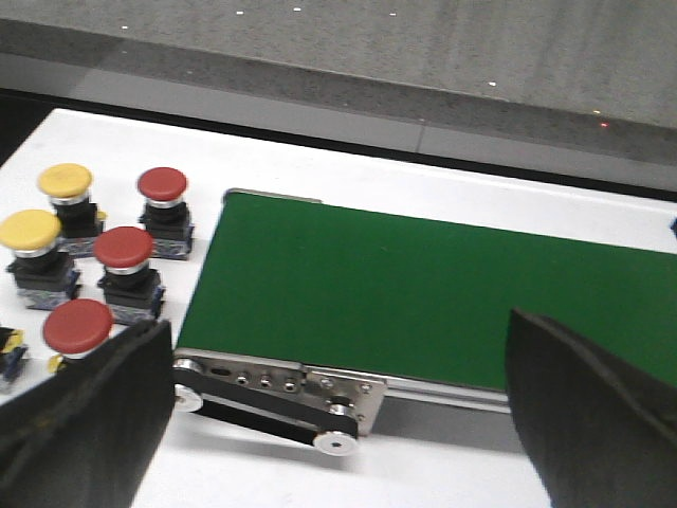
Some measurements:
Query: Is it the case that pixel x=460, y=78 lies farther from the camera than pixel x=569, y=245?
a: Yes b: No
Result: a: Yes
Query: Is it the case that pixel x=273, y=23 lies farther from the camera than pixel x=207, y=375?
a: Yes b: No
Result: a: Yes
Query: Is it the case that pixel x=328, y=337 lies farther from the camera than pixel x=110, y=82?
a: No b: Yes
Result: a: No
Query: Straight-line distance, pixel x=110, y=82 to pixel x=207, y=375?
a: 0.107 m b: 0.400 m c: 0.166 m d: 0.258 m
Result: b: 0.400 m
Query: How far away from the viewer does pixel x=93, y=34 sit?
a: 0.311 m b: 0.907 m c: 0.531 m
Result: c: 0.531 m
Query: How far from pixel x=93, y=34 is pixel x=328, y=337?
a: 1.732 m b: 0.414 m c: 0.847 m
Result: b: 0.414 m
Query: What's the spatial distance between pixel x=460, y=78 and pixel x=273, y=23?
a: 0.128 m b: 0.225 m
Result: b: 0.225 m
